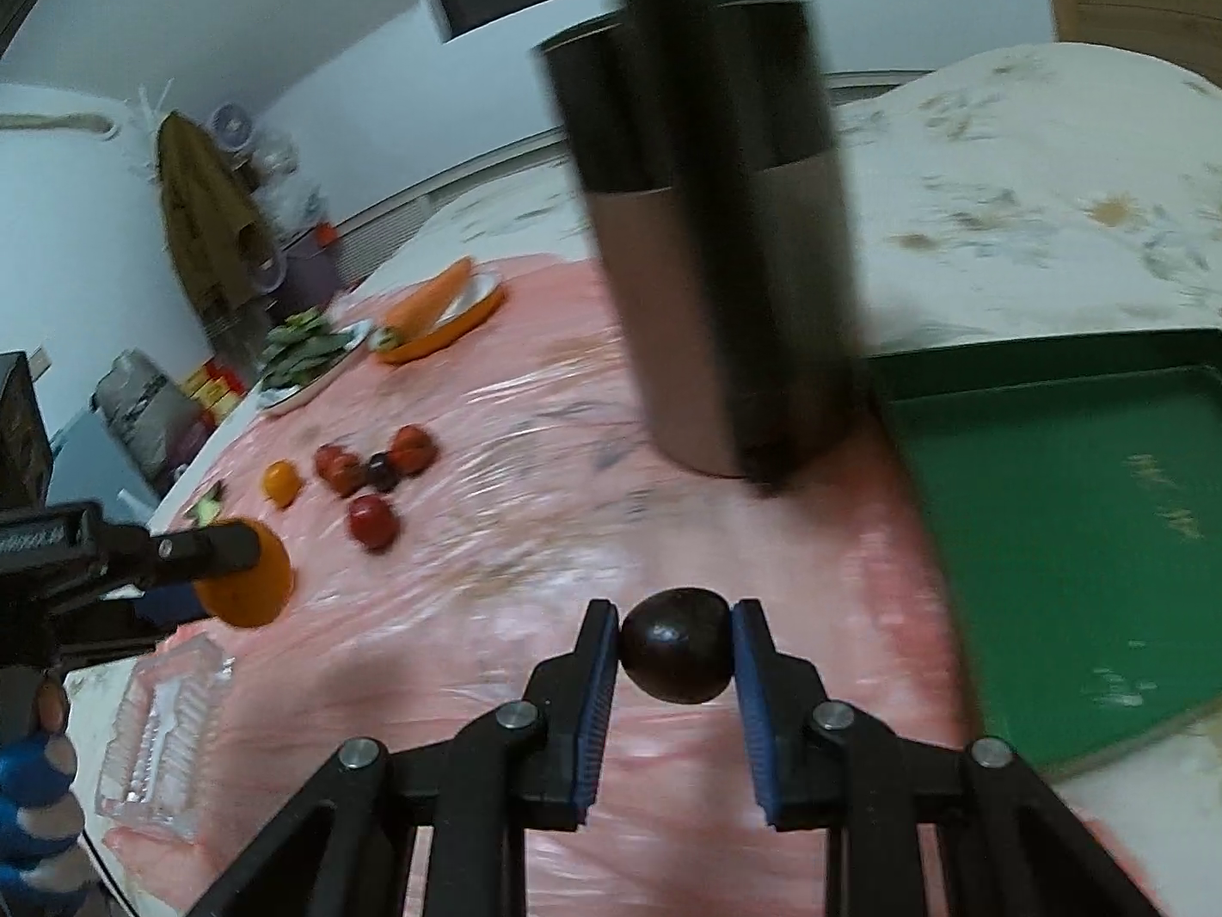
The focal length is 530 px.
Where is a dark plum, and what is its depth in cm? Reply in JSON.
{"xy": [676, 643], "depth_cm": 11.1}
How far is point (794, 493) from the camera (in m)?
0.253
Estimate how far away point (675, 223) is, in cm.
19.5
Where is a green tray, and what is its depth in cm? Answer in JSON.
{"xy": [1118, 536], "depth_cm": 17.6}
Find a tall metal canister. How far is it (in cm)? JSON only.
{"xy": [732, 261], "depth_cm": 18.9}
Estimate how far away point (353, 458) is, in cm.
34.5
